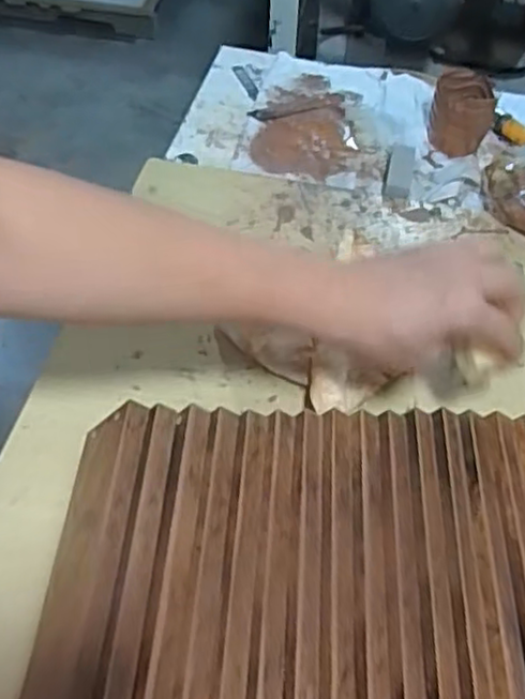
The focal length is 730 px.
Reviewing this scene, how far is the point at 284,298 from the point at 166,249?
7.4cm

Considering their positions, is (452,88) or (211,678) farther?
(452,88)

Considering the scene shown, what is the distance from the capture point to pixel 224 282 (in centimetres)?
40.1

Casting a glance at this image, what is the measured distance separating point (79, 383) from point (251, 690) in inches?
11.09

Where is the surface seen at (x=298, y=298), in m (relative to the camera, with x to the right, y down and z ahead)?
(0.021, -0.030, 0.419)

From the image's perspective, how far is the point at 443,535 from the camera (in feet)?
1.50

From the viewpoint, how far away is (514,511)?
462 mm

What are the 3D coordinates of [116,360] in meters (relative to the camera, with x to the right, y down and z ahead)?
(-0.118, 0.008, 0.595)

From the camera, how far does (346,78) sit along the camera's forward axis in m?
0.89

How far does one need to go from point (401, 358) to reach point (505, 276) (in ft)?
0.28

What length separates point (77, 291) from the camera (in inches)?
14.76

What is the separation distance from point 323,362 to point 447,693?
0.24m

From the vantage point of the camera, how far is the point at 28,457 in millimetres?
544

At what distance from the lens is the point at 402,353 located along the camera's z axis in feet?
1.46

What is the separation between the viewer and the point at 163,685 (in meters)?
0.40

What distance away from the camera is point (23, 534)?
512 millimetres

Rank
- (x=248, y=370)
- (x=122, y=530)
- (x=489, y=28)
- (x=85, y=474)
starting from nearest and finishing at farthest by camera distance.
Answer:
(x=122, y=530) < (x=85, y=474) < (x=248, y=370) < (x=489, y=28)

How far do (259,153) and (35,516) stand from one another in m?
0.46

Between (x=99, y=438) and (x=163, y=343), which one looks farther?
(x=163, y=343)

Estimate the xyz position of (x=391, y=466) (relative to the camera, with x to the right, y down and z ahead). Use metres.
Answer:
(0.087, 0.078, 0.486)

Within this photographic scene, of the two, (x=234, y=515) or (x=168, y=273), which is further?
(x=234, y=515)

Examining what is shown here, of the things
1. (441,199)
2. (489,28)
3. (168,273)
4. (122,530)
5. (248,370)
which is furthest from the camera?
(489,28)

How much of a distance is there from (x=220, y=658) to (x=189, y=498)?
0.323 ft
